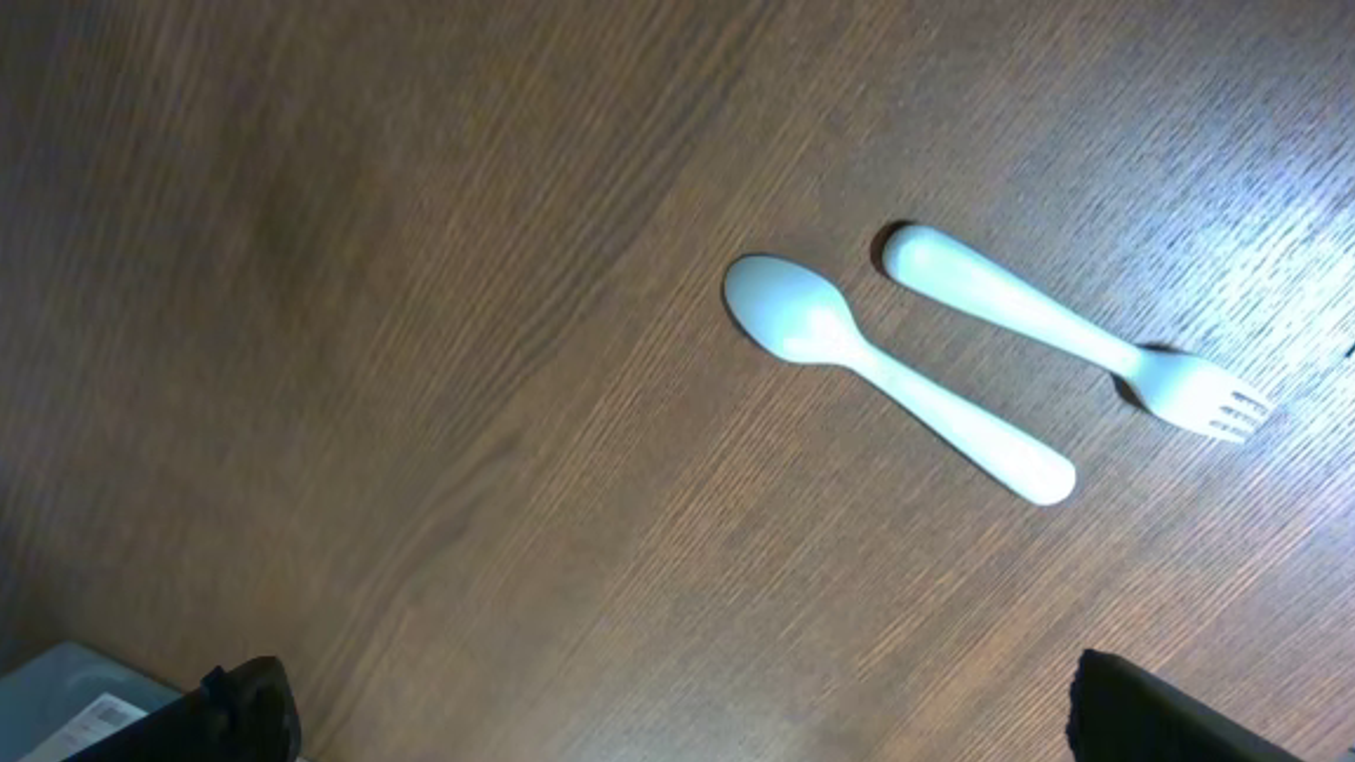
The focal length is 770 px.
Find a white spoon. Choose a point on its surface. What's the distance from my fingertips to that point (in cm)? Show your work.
Where the fingertips would meet: pixel (662, 701), depth ~ 9.5 cm
White spoon: pixel (789, 304), depth ~ 28.2 cm
Ahead = object depth - fingertip depth = 28.2 - 9.5 = 18.7 cm
Right of the fingertips ~ 4.7 cm
Down from the fingertips ~ -7.8 cm
Total distance = sqrt(ahead**2 + right**2 + down**2) = sqrt(18.7**2 + 4.7**2 + (-7.8)**2) = 20.8 cm
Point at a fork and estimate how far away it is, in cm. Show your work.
Location: (1196, 396)
Edge pixels: (885, 245), (1258, 425)
Span in pixels = sqrt((1258 - 885)**2 + (425 - 245)**2) = 414 px
Actual span ~ 15.8 cm
Distance = focal length * actual span / span in pixels = 770 * 15.8 / 414 = 29.4 cm
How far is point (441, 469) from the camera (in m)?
0.33
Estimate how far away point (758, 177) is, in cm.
27.8
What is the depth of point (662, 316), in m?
0.30
